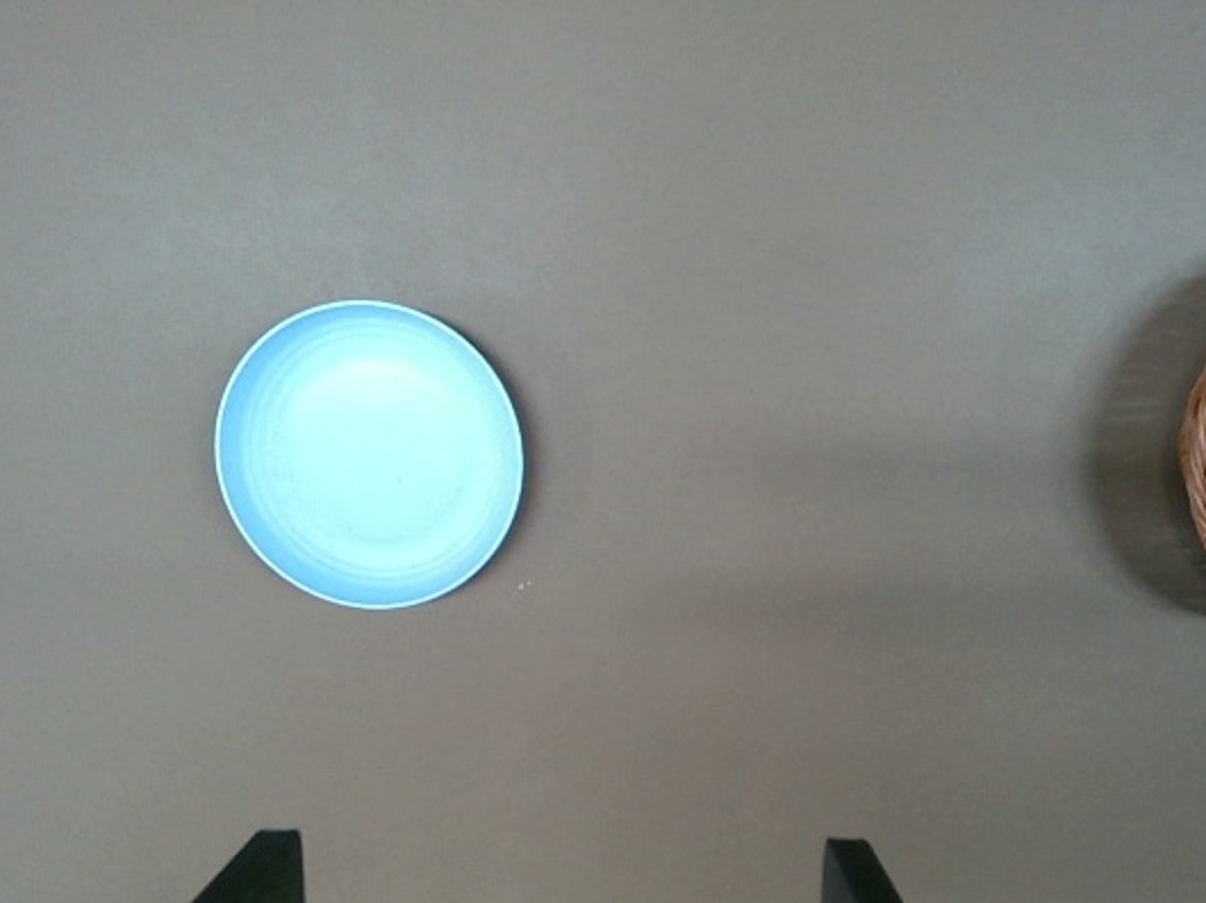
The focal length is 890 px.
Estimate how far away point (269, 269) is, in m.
0.564
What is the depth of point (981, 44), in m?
0.532
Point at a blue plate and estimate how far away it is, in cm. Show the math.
Position in the image: (367, 426)
Edges: (217, 454), (522, 454)
Size in the image = 522 - 217 = 305 px
Physical size ≈ 19.9 cm
Depth = focal length · physical size / size in the image = 890 · 19.9 / 305 = 58.1 cm
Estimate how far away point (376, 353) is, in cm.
56.9
